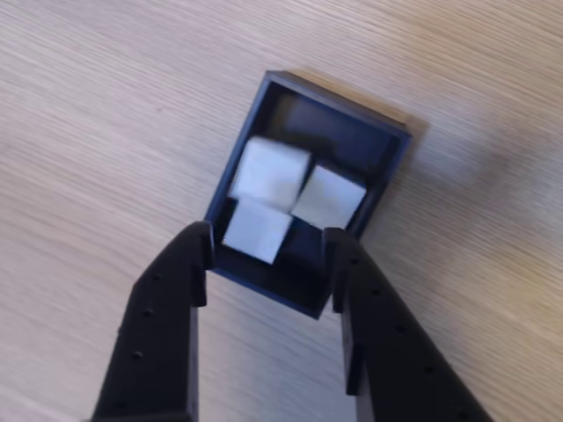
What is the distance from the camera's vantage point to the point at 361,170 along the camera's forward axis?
13.0 cm

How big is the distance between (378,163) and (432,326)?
0.080m

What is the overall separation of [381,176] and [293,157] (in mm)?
35

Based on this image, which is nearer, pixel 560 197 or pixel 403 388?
pixel 403 388

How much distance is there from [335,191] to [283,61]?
5.9cm

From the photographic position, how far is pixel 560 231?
0.427 ft

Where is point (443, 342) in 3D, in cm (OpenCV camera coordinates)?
(7.6, 5.9, 14.2)

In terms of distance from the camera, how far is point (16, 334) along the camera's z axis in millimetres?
162

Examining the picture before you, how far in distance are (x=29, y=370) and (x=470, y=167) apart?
24.6cm

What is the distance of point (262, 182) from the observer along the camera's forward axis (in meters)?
0.117

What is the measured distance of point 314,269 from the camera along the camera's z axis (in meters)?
0.141

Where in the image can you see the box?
[394,153]

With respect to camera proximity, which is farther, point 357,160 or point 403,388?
point 357,160

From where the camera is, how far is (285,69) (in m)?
0.128

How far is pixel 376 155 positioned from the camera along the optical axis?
0.422 ft

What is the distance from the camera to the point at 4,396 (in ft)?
0.558

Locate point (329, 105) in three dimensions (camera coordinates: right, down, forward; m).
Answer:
(0.019, -0.041, 0.115)

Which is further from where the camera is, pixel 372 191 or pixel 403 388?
pixel 372 191
